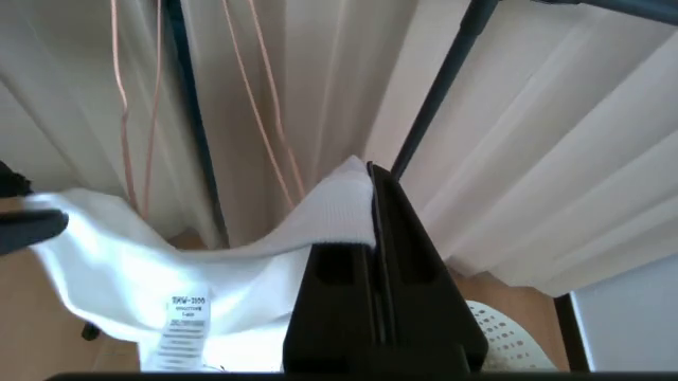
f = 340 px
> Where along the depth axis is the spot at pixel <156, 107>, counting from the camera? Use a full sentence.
From the viewpoint of this photo, the spot at pixel <156, 107> is 74.7cm away.
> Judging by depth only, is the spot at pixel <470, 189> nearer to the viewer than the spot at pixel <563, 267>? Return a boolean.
true
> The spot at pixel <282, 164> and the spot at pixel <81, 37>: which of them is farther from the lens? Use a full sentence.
Given the spot at pixel <282, 164> and the spot at pixel <81, 37>, the farther one from the lens is the spot at pixel <282, 164>.
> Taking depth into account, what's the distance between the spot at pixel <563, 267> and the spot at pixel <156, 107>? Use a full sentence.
Going straight from the spot at pixel <563, 267> to the spot at pixel <156, 107> covers 138.2cm.
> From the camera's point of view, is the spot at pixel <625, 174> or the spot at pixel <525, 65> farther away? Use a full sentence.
Measured from the camera, the farther of the spot at pixel <525, 65> and the spot at pixel <625, 174> is the spot at pixel <625, 174>.
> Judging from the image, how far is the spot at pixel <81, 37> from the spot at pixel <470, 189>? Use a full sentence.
The spot at pixel <81, 37> and the spot at pixel <470, 189> are 93.3cm apart.
